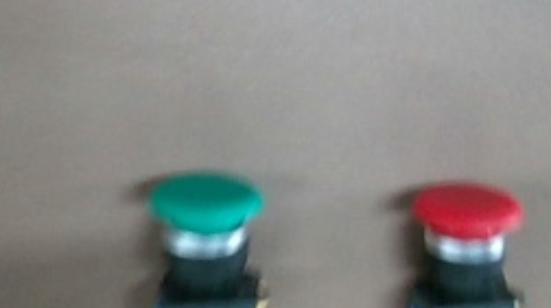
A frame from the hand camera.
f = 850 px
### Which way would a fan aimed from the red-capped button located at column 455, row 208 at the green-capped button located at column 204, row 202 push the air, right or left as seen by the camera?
left

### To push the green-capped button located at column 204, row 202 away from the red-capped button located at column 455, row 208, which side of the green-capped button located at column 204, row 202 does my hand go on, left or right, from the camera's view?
right

